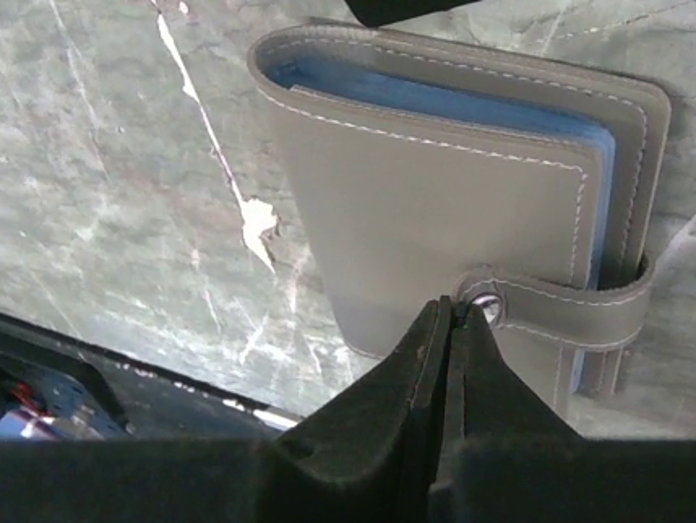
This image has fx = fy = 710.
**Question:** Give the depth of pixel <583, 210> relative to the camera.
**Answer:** 12.7 cm

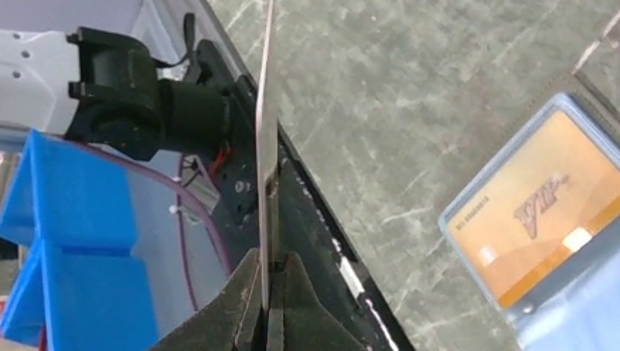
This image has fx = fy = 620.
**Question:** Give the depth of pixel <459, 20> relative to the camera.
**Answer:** 36.2 cm

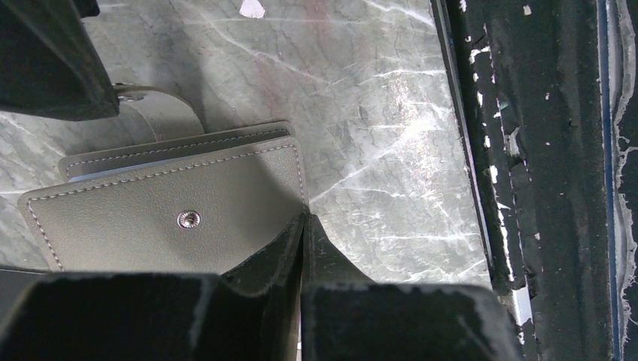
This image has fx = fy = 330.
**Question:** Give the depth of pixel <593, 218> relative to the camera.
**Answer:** 18.3 cm

